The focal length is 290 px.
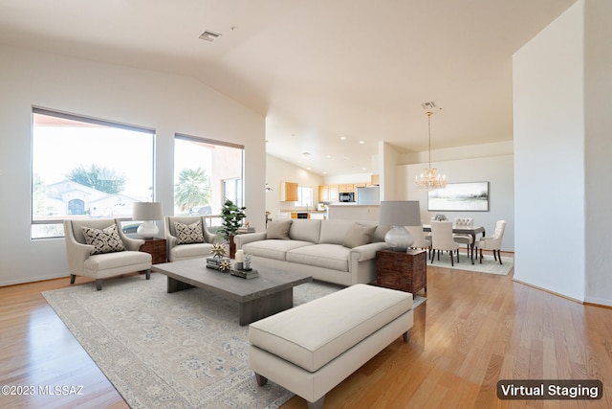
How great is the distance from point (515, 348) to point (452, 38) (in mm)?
3729

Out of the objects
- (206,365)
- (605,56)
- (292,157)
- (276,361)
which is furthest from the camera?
(292,157)

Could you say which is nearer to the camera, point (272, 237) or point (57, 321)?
point (57, 321)

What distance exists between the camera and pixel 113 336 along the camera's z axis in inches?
96.5

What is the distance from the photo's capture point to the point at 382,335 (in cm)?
199

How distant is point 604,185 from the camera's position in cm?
324

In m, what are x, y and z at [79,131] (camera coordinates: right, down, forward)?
(-3.86, -1.24, 4.94)

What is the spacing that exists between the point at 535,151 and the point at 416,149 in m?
4.88

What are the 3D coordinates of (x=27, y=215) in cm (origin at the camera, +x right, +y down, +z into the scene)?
(-414, 17, 430)

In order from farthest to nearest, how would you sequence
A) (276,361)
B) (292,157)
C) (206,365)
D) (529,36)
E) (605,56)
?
(292,157)
(529,36)
(605,56)
(206,365)
(276,361)

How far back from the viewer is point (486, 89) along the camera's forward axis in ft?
16.8

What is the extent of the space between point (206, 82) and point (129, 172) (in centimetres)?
253

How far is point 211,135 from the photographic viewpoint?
259 inches

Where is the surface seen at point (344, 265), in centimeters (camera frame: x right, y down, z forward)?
(48, 76, 361)

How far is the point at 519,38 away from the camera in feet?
12.9

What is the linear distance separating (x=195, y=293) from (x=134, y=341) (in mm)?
1233

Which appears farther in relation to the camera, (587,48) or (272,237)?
(272,237)

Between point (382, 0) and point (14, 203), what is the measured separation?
5.71 meters

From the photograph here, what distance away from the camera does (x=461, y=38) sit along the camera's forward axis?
387cm

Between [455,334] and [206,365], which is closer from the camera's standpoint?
[206,365]

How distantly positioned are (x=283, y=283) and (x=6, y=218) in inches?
169

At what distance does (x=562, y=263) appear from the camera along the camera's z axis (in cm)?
356

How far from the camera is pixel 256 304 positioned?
2770mm
